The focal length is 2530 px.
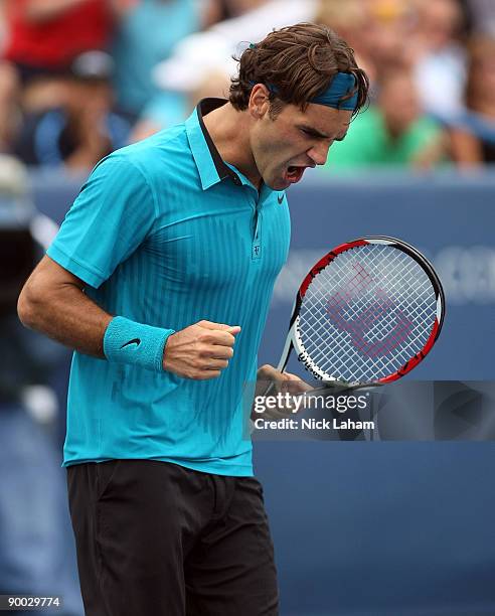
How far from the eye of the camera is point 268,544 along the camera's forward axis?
627cm

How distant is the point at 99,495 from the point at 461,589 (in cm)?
438

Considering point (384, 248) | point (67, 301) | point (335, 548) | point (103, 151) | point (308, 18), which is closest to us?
point (67, 301)

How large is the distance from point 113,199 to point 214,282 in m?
0.41

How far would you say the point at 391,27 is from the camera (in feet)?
41.8

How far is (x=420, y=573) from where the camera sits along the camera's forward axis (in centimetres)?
999

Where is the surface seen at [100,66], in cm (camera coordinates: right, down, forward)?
(-75, -122, 1282)

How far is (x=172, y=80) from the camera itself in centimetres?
1261

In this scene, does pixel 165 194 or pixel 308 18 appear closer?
pixel 165 194

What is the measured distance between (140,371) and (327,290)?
156cm

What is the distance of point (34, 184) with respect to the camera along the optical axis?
941cm

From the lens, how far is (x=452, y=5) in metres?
15.9

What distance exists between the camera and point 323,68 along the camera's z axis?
18.3 feet

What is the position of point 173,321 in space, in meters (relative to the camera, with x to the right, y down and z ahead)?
(-0.17, 0.03, 5.82)

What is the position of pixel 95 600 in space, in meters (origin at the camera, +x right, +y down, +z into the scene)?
(-0.36, 0.68, 5.90)

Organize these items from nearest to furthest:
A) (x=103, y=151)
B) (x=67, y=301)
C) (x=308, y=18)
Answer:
(x=67, y=301), (x=103, y=151), (x=308, y=18)

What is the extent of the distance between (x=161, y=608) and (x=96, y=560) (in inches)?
7.6

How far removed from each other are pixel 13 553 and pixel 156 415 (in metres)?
3.21

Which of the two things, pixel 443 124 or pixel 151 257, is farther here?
pixel 443 124

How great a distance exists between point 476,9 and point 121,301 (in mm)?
10847

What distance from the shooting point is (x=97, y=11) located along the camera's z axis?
13594 millimetres

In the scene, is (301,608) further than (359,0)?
No

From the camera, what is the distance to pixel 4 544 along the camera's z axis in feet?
29.1
